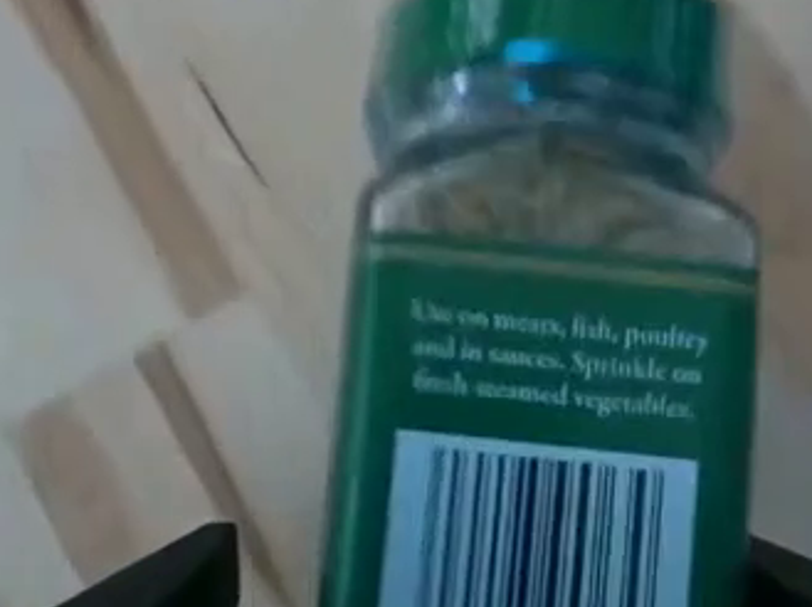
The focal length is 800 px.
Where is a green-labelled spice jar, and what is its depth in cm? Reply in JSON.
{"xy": [531, 581], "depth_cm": 7.6}
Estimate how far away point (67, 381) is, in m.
0.123
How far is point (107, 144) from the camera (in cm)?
12.7
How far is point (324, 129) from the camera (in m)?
0.126
